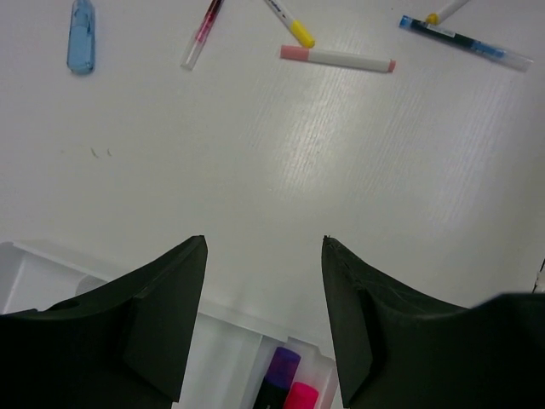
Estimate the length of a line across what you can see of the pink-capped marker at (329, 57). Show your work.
Actual span ≈ 12.2 cm
Edges: (281, 51), (394, 66)
Apparent span = √((394 − 281)² + (66 − 51)²) = 114 px
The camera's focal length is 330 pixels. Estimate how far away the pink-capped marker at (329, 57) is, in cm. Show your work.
Depth = focal length × actual span / apparent span = 330 × 12.2 / 114 = 35.3 cm
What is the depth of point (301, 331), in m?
0.339
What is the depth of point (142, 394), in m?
0.083
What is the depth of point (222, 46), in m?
0.369
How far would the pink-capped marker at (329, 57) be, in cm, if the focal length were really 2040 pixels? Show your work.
Depth = focal length × actual span / apparent span = 2040 × 12.2 / 114 = 218.3 cm
